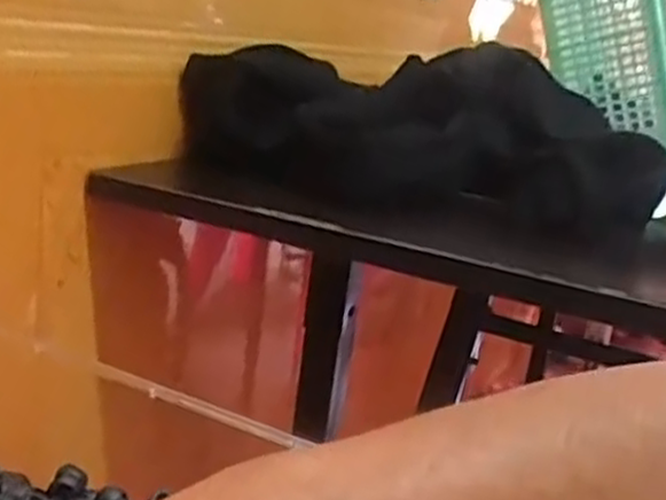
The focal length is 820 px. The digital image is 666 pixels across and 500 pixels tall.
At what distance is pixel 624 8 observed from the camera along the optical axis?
2.386ft

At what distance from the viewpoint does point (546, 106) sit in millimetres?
584

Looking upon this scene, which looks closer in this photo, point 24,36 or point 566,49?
point 24,36

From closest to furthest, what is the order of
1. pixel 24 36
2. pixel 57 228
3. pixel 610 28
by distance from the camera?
pixel 24 36 → pixel 57 228 → pixel 610 28

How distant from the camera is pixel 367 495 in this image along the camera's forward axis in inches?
9.05

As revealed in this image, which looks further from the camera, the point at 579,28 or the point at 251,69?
the point at 579,28

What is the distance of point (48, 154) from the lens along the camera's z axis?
1.709 ft

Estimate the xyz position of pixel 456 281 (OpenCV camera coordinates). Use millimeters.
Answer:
(67, 17, 448)

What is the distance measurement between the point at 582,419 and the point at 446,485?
47mm

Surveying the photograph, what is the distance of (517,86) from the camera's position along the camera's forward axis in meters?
0.589

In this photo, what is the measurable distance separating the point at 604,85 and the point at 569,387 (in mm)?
530

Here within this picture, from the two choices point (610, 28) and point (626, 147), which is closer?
point (626, 147)

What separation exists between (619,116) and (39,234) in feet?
1.627

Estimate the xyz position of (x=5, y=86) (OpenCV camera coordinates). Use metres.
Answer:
(-0.190, -0.095, 0.476)

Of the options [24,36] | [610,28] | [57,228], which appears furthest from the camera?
[610,28]

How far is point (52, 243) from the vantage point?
1.793 ft

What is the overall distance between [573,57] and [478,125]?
23.4 centimetres

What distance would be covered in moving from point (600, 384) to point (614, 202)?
0.273 m

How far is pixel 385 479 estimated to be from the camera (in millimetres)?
235

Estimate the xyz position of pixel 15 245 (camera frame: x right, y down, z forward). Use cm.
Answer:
(-20.2, -0.3, 52.1)

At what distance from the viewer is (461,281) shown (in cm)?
44.6

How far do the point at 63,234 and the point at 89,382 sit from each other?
0.378 ft

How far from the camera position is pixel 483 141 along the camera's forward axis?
547 millimetres
